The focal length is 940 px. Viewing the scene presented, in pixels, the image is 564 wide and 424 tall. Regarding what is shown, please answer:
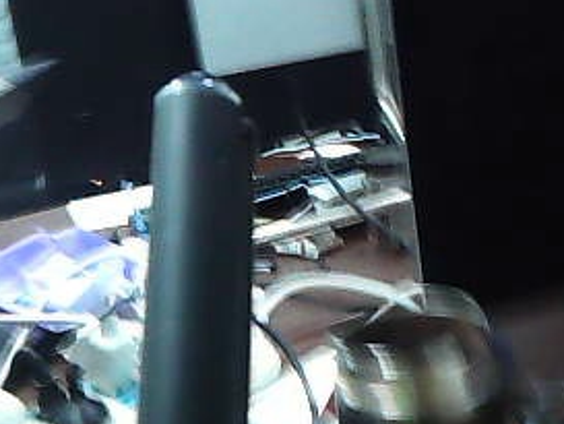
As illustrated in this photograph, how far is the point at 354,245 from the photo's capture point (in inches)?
42.67

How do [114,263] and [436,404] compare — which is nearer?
[436,404]

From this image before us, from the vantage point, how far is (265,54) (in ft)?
3.254

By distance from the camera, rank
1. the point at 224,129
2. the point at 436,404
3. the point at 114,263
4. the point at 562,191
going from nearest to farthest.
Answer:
1. the point at 224,129
2. the point at 436,404
3. the point at 562,191
4. the point at 114,263

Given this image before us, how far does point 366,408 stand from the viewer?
431mm

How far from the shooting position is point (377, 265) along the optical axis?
3.290ft

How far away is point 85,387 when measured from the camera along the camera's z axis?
0.696 m

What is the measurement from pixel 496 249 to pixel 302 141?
0.559 metres

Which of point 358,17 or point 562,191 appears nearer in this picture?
point 562,191

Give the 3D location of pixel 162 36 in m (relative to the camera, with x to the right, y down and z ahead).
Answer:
(-0.124, -0.181, 0.973)

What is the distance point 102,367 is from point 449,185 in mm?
336

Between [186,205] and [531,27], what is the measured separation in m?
0.415

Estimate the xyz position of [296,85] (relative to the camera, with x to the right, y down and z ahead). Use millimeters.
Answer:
(15, -135, 1014)

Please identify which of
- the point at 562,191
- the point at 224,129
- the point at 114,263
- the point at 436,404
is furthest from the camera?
the point at 114,263

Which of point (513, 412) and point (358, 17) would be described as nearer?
point (513, 412)

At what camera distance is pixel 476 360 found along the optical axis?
42.9 centimetres

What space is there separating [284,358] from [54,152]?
0.359 metres

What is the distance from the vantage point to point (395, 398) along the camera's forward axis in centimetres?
42.3

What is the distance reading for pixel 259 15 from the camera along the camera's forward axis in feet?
3.213

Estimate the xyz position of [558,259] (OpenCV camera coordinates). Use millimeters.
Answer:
(150, 26, 513)

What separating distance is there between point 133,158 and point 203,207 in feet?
3.017

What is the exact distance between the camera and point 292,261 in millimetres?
1056
